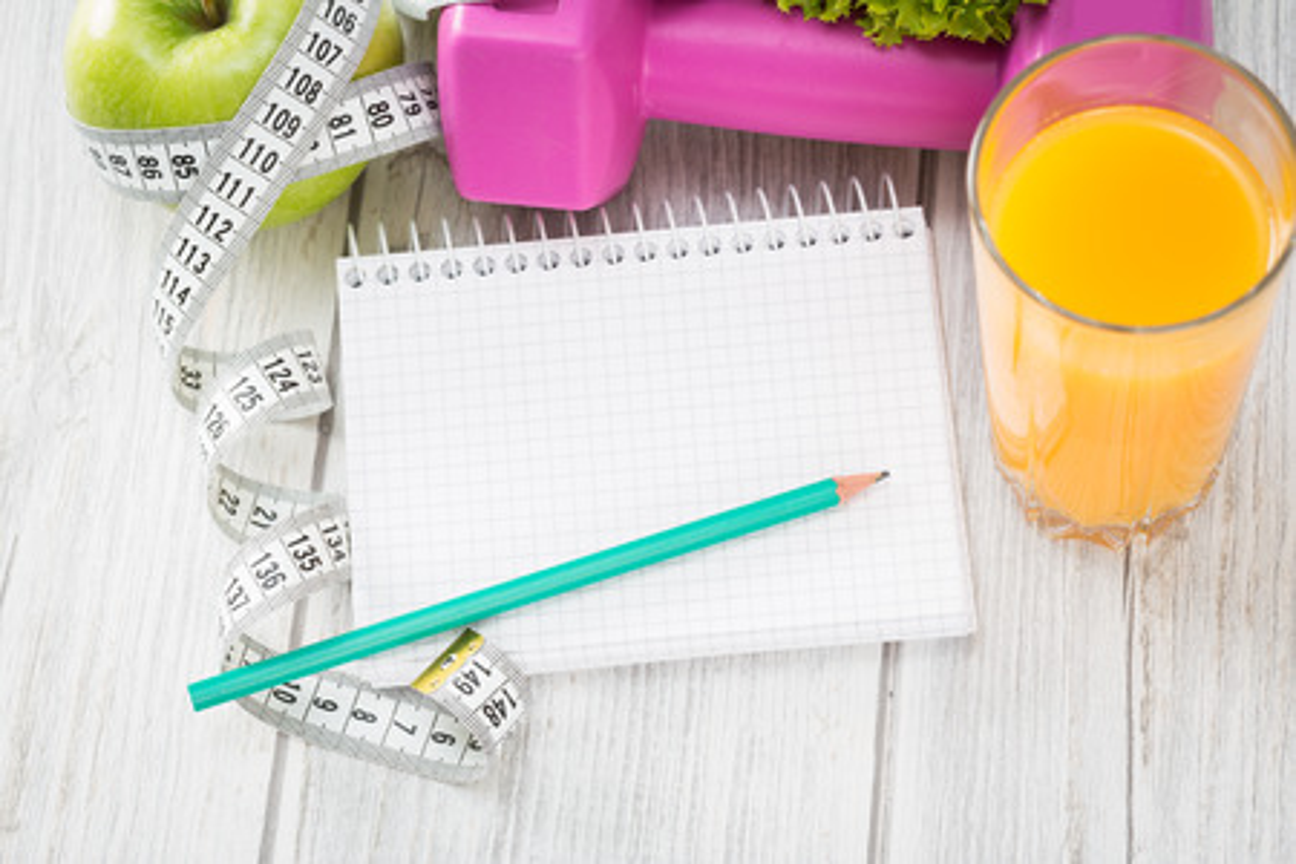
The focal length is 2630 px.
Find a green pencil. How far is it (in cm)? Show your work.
Pixel: (525, 588)
Edges: (191, 698), (882, 473)
Size in pixels = sqrt((882 - 191)^2 + (698 - 473)^2) = 727 px
Physical size ≈ 17.2 cm
Depth = focal length * physical size / size in pixels = 2630 * 17.2 / 727 = 62.2 cm
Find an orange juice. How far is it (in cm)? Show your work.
Pixel: (1121, 309)
Edges: (1098, 525), (1141, 108)
Size in pixels = sqrt((1141 - 1098)^2 + (525 - 108)^2) = 419 px
Physical size ≈ 9.1 cm
Depth = focal length * physical size / size in pixels = 2630 * 9.1 / 419 = 57.1 cm
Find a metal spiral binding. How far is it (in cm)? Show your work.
Pixel: (649, 246)
Edges: (344, 275), (902, 217)
Size in pixels = sqrt((902 - 344)^2 + (275 - 217)^2) = 561 px
Physical size ≈ 14.0 cm
Depth = focal length * physical size / size in pixels = 2630 * 14.0 / 561 = 65.6 cm
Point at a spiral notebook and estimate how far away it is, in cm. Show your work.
Pixel: (655, 433)
Edges: (349, 433), (948, 439)
Size in pixels = sqrt((948 - 349)^2 + (439 - 433)^2) = 599 px
Physical size ≈ 14.6 cm
Depth = focal length * physical size / size in pixels = 2630 * 14.6 / 599 = 64.1 cm
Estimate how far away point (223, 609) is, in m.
0.63
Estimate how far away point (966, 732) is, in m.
0.62
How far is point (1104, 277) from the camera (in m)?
0.56
